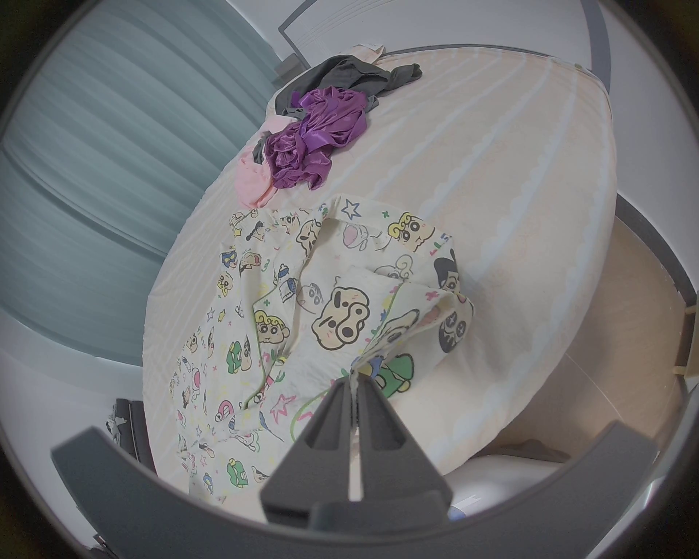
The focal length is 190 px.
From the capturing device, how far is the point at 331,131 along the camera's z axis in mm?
285

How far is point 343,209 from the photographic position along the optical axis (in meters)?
0.213

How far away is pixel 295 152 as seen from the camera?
1.009 feet

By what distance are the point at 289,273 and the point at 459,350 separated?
0.198m

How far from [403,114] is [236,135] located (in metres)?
1.403

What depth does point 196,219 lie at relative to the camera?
2.454ft

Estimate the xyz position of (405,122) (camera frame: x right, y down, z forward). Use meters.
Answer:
(0.099, -0.268, 0.257)

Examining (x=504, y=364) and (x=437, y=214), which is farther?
(x=437, y=214)

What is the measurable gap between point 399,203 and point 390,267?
0.081 meters

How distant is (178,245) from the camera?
0.814m

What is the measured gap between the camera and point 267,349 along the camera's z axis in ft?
0.657

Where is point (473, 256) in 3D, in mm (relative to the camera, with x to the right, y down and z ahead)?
(111, -21, 147)

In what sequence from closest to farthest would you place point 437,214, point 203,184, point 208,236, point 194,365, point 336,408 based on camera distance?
point 336,408
point 437,214
point 194,365
point 208,236
point 203,184

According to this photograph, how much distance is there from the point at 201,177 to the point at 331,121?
136.3 centimetres

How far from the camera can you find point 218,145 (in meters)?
1.001

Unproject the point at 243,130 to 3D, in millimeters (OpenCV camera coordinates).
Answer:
(-766, -1089, 1043)

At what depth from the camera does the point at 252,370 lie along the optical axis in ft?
0.667

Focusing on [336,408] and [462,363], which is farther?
[462,363]

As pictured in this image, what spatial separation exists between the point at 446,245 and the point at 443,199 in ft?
0.218

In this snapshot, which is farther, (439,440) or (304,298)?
(304,298)

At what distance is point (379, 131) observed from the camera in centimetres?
28.1

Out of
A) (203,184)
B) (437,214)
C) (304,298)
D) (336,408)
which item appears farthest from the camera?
(203,184)

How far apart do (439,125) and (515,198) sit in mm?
174
